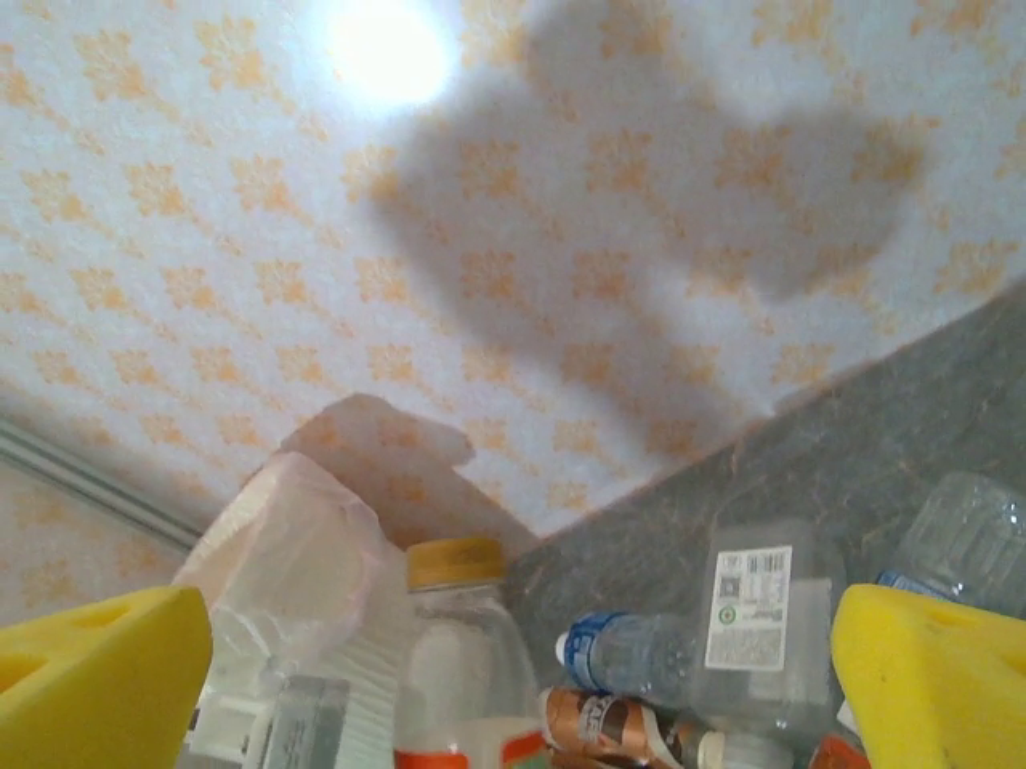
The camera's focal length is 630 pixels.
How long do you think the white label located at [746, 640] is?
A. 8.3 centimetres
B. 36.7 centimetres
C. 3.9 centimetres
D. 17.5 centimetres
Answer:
A
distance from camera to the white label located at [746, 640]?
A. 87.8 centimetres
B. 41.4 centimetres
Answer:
B
